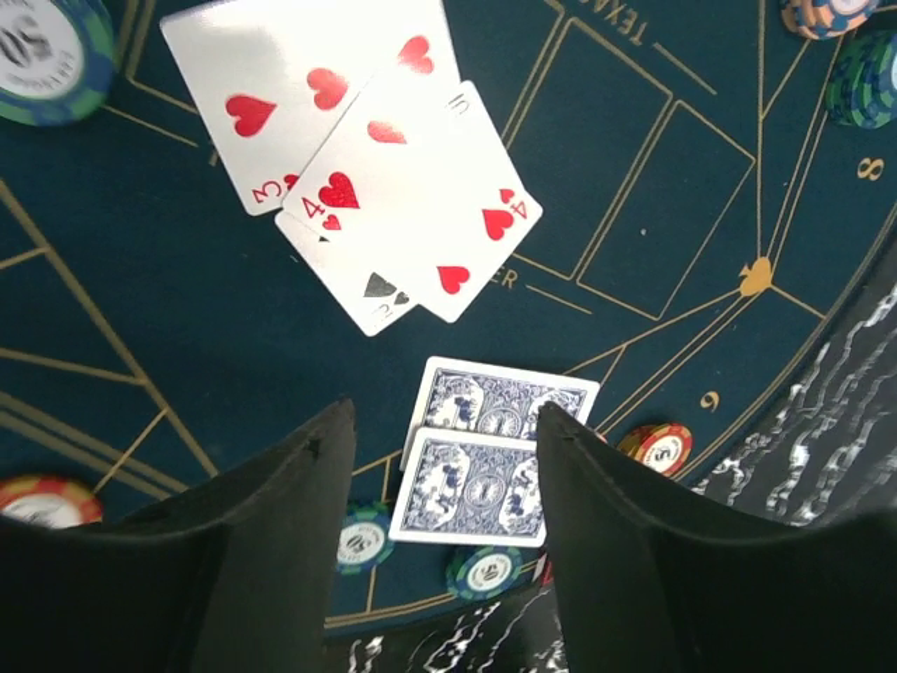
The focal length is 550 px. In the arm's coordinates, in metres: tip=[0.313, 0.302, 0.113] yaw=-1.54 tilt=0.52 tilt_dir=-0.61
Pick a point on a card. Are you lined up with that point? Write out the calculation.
Card: pixel (468, 491)
Spot straight below the gripper: (374, 299)
Error right in the picture: about 0.041 m
Error up in the picture: about -0.105 m
Picture right, in the arm's axes = (cos(yaw), sin(yaw)) = (cos(-1.54), sin(-1.54)) = (0.031, -1.000)
Picture up, in the arm's axes = (-sin(yaw), cos(yaw)) = (1.000, 0.031)
Move = error right * picture right + error up * picture up = 0.041 * (0.031, -1.000) + (-0.105) * (1.000, 0.031) = (-0.104, -0.044) m
Target = tip + move = (0.313, 0.302) + (-0.104, -0.044) = (0.209, 0.258) m
Length of the move = sqrt((-0.104)^2 + (-0.044)^2) = 0.113 m
Lined up (within 0.02 m)? 0.113 >= 0.02, so no
